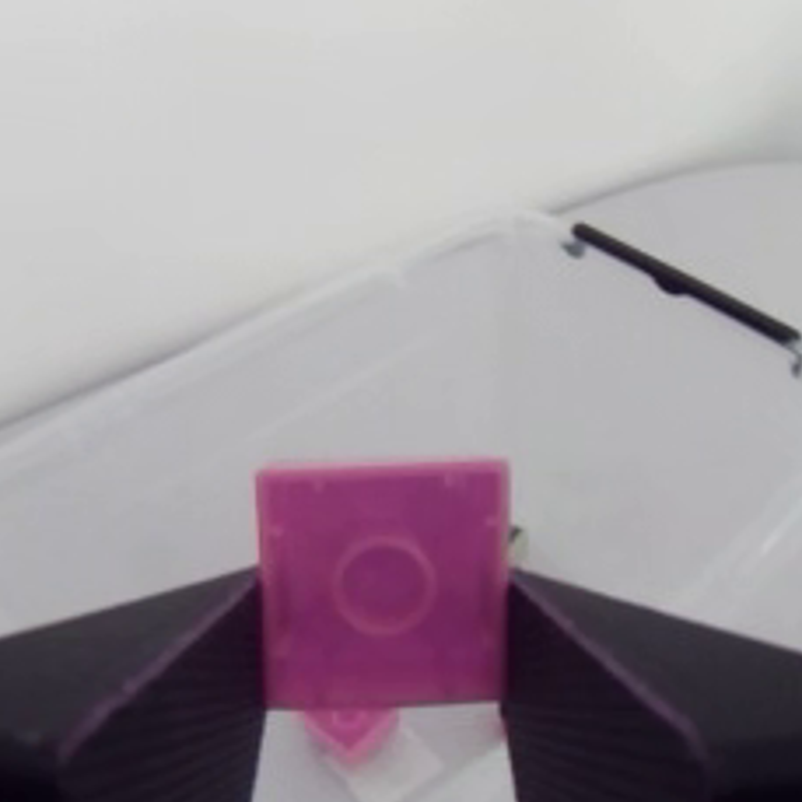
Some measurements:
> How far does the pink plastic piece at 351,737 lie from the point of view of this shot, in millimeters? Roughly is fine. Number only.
320
